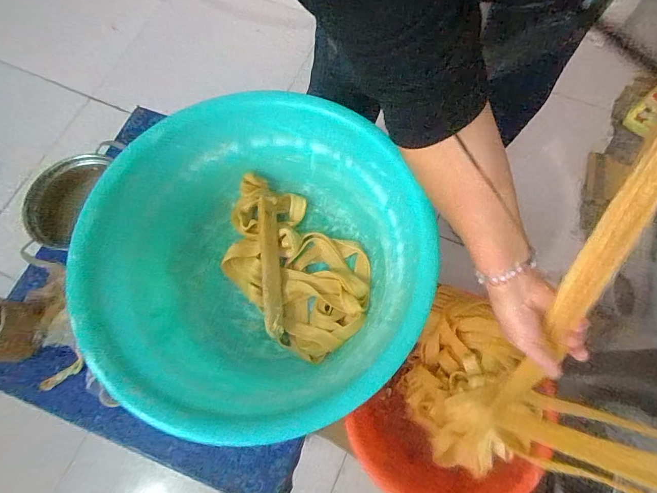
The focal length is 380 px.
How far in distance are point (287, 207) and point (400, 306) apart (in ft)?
0.879

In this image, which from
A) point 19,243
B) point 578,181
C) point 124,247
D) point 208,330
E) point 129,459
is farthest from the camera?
point 19,243

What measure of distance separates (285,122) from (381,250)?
23.1 cm

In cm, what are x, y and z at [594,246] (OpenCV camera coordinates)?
(27.1, 0.0, 37.9)

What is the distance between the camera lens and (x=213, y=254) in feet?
2.036

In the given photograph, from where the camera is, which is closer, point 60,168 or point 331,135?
point 331,135

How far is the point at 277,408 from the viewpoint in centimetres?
42.5

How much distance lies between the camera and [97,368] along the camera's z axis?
0.411 m

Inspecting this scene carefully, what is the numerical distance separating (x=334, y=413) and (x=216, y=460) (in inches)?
9.47

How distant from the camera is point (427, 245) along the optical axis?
43.5 cm

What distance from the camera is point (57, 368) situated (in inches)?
22.20

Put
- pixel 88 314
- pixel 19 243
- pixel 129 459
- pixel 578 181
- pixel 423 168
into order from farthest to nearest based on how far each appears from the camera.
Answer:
pixel 19 243, pixel 578 181, pixel 129 459, pixel 88 314, pixel 423 168

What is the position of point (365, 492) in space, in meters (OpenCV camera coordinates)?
(0.086, 0.570, 0.891)

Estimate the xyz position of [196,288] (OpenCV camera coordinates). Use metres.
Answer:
(-0.201, 0.064, 0.592)

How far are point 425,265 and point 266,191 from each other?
0.296 m

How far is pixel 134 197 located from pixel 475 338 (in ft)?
2.085

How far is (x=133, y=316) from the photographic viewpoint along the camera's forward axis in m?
0.501

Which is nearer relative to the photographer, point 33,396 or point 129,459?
point 33,396

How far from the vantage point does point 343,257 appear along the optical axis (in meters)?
0.606

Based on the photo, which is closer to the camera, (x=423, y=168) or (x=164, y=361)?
(x=423, y=168)

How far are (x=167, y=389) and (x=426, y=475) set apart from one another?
1.909ft

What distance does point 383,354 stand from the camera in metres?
0.406

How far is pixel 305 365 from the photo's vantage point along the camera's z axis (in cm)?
53.2
